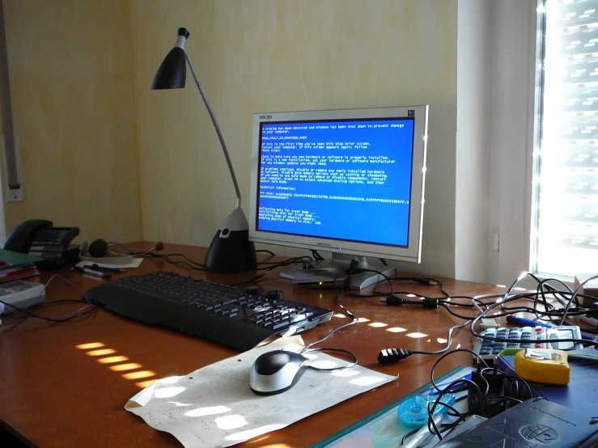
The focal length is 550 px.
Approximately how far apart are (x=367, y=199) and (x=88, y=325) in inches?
27.6

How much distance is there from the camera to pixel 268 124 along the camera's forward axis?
157 centimetres

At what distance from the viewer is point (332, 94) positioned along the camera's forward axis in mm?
1666

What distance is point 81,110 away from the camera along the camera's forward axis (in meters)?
2.18

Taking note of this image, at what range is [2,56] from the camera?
6.35ft

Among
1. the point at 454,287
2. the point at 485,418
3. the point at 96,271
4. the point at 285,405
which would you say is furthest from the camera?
the point at 96,271

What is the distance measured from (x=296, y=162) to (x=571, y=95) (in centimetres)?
72

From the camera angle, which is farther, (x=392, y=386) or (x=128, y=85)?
(x=128, y=85)

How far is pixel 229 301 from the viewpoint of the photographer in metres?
1.15

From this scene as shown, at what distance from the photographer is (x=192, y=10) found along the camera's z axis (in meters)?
2.05

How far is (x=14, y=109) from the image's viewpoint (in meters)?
1.98

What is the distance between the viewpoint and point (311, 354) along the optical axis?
3.04 ft

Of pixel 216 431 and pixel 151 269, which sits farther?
pixel 151 269

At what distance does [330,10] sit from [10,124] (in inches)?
47.6

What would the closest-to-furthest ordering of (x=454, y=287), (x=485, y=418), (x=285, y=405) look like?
(x=485, y=418), (x=285, y=405), (x=454, y=287)

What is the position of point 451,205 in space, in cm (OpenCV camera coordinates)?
(40, -5, 146)

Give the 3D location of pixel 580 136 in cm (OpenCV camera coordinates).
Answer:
(70, -22, 138)

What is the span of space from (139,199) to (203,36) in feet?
2.56

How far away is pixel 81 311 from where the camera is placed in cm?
124

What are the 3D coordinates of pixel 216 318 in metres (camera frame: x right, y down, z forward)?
(-0.16, 0.18, 1.07)

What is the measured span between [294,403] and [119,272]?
1025 millimetres

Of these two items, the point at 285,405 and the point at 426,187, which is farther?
the point at 426,187

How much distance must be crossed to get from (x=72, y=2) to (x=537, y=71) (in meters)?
1.71
